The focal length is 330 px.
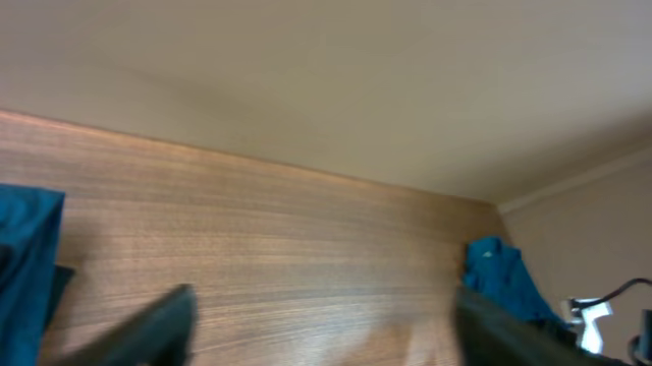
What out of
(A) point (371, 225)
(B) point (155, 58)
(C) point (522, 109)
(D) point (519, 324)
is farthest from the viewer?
(A) point (371, 225)

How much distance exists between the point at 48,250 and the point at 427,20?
42.6 centimetres

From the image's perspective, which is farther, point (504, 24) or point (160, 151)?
point (160, 151)

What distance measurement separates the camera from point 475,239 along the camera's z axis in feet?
2.773

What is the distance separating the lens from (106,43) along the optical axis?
32.2 cm

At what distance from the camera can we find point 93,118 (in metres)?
0.413

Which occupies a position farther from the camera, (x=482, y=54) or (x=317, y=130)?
(x=317, y=130)

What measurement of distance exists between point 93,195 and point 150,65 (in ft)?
0.559

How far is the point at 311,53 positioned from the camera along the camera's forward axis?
37.2cm

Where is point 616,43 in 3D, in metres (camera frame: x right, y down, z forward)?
(0.380, -0.185, 0.429)

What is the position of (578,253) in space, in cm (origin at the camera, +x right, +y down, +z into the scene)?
(63.9, 17.7, 83.1)

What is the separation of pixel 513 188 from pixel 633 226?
256 mm

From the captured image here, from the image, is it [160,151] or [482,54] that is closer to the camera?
[482,54]

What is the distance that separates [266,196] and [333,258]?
0.496 feet

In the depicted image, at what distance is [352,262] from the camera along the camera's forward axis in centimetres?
57.1

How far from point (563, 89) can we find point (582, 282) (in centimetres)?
56.5

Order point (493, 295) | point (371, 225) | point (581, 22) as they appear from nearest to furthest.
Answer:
point (581, 22)
point (371, 225)
point (493, 295)

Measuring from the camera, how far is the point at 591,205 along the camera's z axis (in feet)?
2.694

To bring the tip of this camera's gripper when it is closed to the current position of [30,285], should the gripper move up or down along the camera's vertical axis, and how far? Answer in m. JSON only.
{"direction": "down", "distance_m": 0.048}

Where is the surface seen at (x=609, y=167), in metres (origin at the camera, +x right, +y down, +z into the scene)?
(0.693, -0.041, 0.800)

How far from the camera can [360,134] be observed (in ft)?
1.774

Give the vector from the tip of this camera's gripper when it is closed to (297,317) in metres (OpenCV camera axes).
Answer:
(-0.039, 0.154, 0.368)

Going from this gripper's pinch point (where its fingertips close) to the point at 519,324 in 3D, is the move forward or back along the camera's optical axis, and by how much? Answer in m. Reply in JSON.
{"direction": "back", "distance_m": 0.027}

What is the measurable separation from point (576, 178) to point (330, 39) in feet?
2.689

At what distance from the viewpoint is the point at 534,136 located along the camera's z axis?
0.635 metres

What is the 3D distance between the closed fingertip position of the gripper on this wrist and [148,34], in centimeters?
33.7

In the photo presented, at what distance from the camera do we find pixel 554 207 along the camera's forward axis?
0.883 metres
